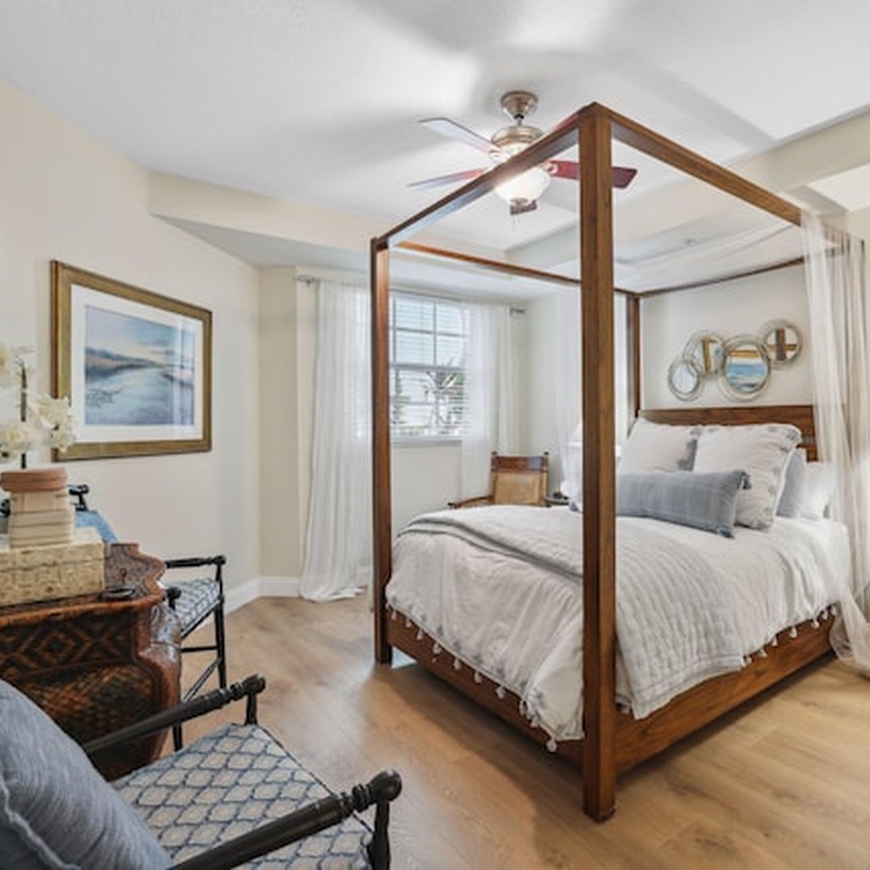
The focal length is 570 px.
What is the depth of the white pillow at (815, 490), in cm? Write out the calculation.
Edges: (822, 461), (813, 519)
Physical size: about 32.2 cm
Apparent size = sqrt((822 - 813)^2 + (519 - 461)^2) = 59 px
Depth = focal length * physical size / apparent size = 570 * 32.2 / 59 = 311.1 cm
